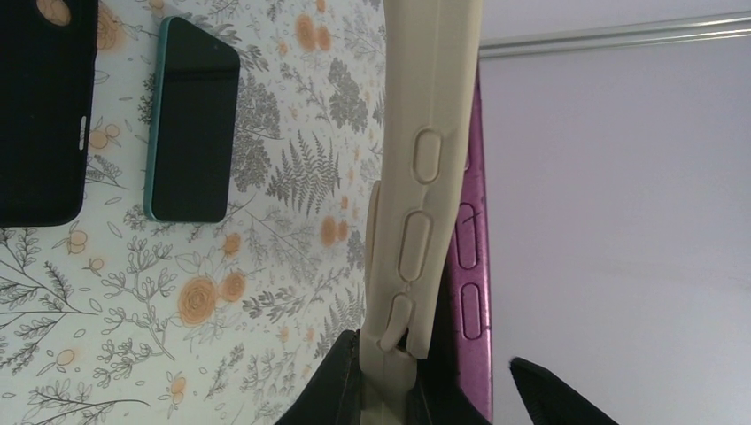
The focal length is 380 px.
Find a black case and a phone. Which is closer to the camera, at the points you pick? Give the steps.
Black case: at (48, 52), depth ≈ 20.3 cm
Phone: at (186, 194), depth ≈ 28.6 cm
Depths: 20.3 < 28.6
Closer: black case
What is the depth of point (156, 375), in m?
0.278
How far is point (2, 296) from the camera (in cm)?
19.5
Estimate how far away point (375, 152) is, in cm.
63.9
